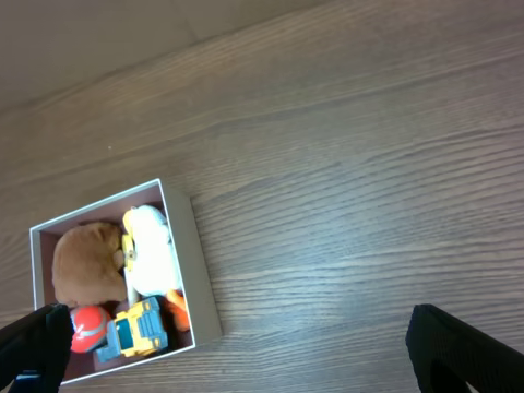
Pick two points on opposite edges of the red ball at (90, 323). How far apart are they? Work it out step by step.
Physical span ≈ 5.2 cm
Edge pixels: (90, 306), (90, 350)
Span in pixels = 350 - 306 = 44 px
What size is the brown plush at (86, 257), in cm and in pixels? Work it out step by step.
Physical span ≈ 9.8 cm
Edge pixels: (83, 225), (91, 303)
Span in pixels = sqrt((91 - 83)^2 + (303 - 225)^2) = 78 px
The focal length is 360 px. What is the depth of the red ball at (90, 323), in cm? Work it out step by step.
Depth = focal length * physical span / span in pixels = 360 * 5.2 / 44 = 42.5 cm
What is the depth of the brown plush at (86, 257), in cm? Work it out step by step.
Depth = focal length * physical span / span in pixels = 360 * 9.8 / 78 = 45.2 cm
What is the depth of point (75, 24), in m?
0.509
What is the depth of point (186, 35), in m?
0.557
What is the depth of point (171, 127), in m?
0.543
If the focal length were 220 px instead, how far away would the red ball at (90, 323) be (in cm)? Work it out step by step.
Depth = focal length * physical span / span in pixels = 220 * 5.2 / 44 = 26.0 cm
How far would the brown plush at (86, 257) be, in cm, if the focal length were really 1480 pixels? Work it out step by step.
Depth = focal length * physical span / span in pixels = 1480 * 9.8 / 78 = 185.9 cm
